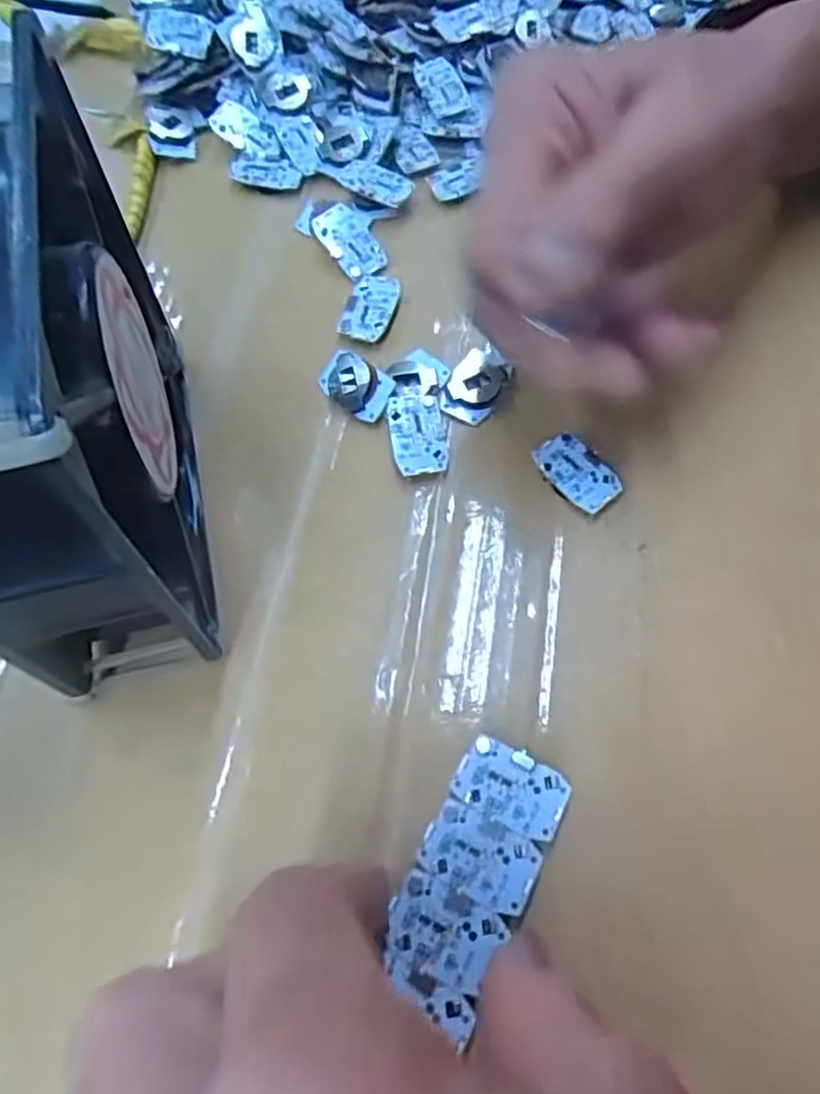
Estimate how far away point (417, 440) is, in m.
0.232
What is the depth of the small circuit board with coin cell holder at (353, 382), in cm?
24.2
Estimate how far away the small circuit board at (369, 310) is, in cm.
26.1
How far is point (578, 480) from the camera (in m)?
0.229
